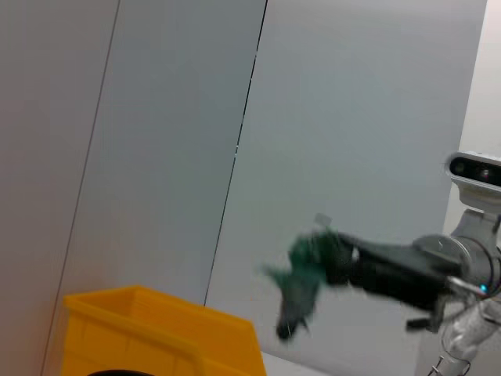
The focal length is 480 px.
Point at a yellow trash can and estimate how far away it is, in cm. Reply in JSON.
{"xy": [146, 330], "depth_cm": 50.1}
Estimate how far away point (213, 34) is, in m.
0.781
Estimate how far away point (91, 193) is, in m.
0.591
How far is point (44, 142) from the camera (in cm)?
51.3
